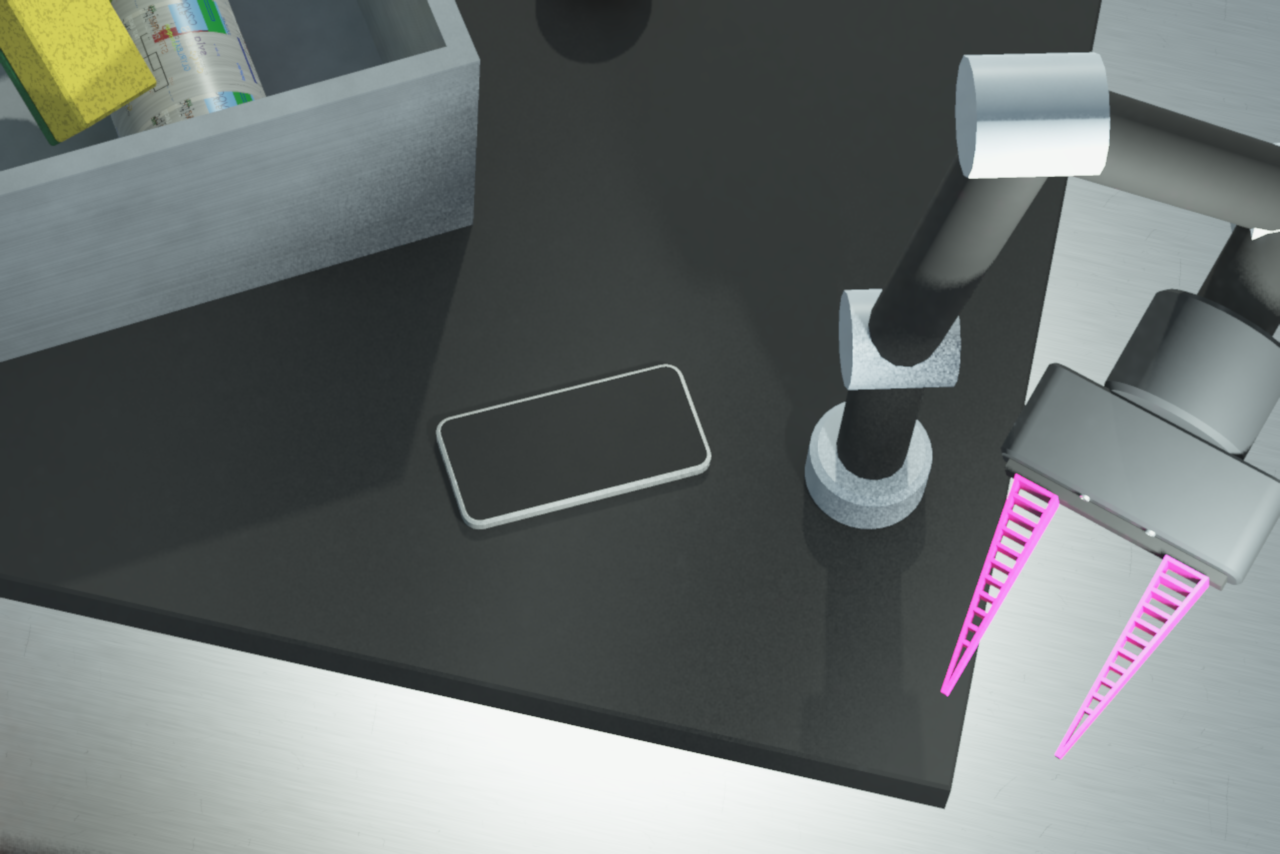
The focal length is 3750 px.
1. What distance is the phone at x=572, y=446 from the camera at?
Close to 2.10m.
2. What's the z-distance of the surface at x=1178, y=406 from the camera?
Its depth is about 1.69m.
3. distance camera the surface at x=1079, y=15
The camera is 2.27m from the surface at x=1079, y=15.
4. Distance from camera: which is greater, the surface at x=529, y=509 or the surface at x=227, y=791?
The surface at x=227, y=791 is the more distant one.
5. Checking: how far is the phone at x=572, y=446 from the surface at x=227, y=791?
Straight line: 0.78m.
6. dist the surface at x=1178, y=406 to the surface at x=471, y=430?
Roughly 0.53m in a straight line.
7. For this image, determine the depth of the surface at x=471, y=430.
The camera is 2.10m from the surface at x=471, y=430.
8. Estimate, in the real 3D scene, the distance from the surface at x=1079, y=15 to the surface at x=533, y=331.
Around 0.40m.
